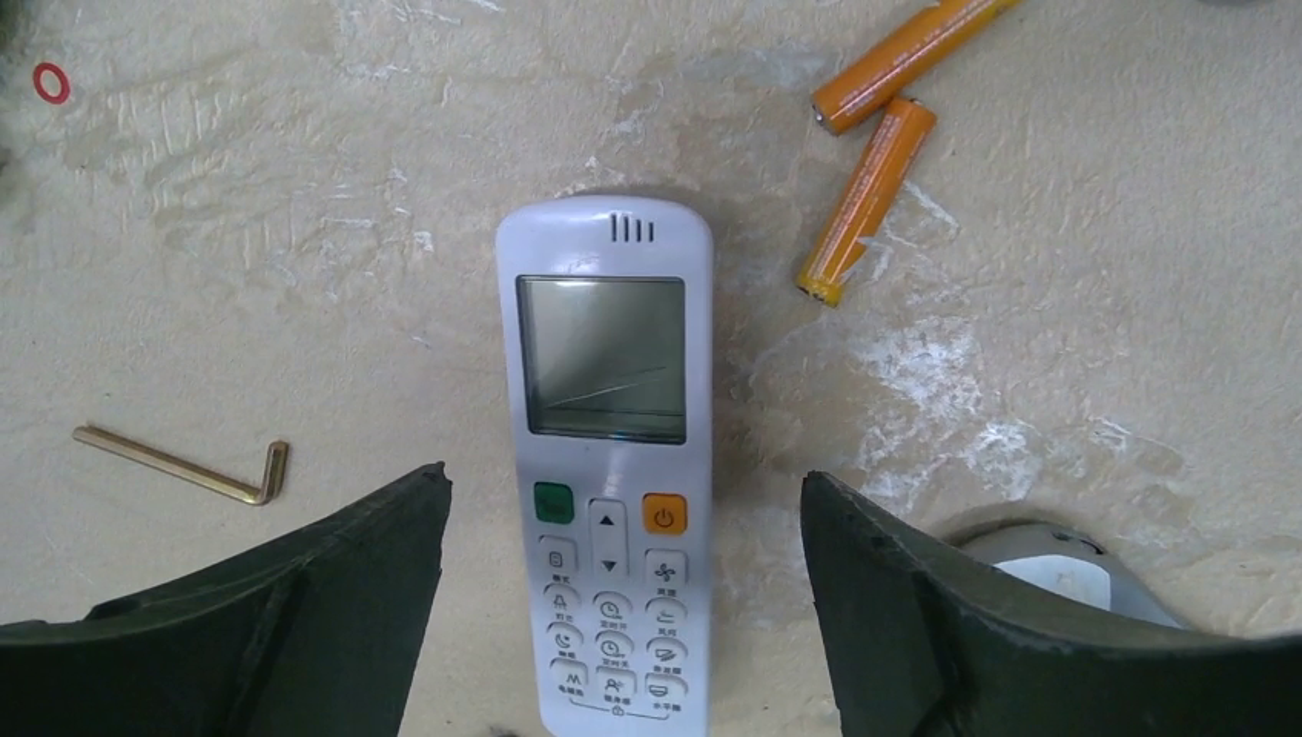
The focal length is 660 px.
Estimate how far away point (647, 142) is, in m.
0.146
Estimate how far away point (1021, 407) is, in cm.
15.3
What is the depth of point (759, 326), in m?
0.155
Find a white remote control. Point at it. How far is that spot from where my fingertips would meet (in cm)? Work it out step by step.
Where the fingertips would meet: pixel (625, 482), depth ≈ 14.8 cm
White remote control: pixel (604, 257), depth ≈ 13.3 cm
Forward = object depth - fingertip depth = 13.3 - 14.8 = -1.5 cm
Right of the fingertips ≈ -0.4 cm
Down from the fingertips ≈ -4.8 cm
Straight-line distance = √(forward² + right² + down²) = √((-1.5)² + (-0.4)² + (-4.8)²) = 5.0 cm
